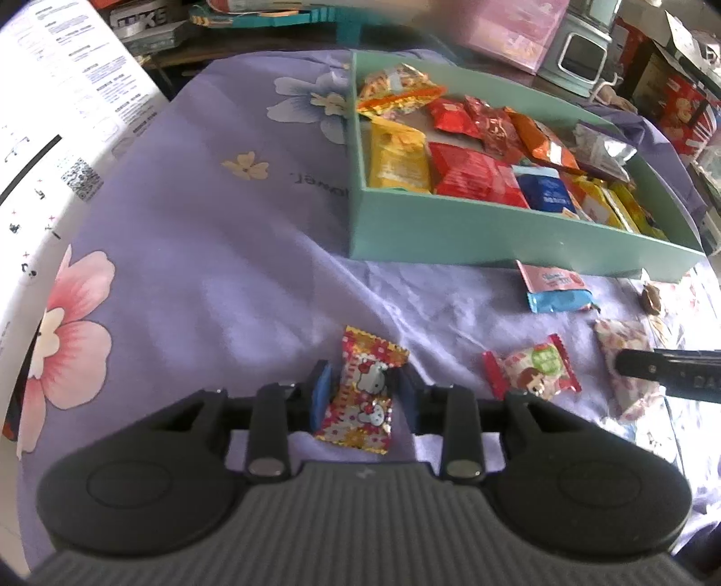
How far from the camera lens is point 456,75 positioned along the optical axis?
0.31 m

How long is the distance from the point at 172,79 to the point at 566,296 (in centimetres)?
59.1

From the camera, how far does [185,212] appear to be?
211 mm

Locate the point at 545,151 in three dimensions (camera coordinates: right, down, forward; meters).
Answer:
(0.183, -0.137, 0.281)

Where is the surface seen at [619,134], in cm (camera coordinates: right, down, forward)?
(35.8, -21.5, 32.9)

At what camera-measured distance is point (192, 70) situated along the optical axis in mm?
394

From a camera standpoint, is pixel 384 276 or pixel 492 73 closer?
pixel 384 276

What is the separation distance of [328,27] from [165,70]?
0.28 m

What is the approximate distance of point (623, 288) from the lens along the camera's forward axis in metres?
0.24

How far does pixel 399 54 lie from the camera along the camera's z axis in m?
0.39

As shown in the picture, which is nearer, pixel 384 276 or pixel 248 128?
pixel 384 276

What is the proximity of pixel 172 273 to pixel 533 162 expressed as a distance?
12.90 inches

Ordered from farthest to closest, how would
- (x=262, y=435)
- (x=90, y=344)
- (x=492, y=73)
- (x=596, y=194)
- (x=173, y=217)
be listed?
(x=492, y=73) → (x=596, y=194) → (x=173, y=217) → (x=90, y=344) → (x=262, y=435)

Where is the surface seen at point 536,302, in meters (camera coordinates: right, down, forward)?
(0.114, 0.010, 0.201)

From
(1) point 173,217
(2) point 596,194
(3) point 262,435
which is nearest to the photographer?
(3) point 262,435

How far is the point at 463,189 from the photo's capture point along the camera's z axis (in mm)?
229

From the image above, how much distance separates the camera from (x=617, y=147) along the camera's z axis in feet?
0.97

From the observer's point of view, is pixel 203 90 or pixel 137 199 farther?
pixel 203 90

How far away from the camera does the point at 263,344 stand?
0.17 metres

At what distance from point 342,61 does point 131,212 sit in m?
0.34

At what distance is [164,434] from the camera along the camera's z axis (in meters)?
0.06

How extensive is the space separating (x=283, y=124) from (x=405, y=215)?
18.0 centimetres

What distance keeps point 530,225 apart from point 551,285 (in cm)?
4.8
